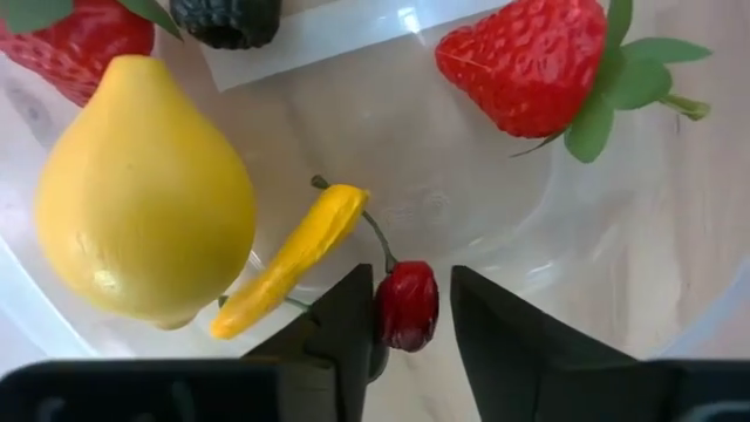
How far apart are the jaw tips and the small red berry near (407, 298) in cm?
1.5 centimeters
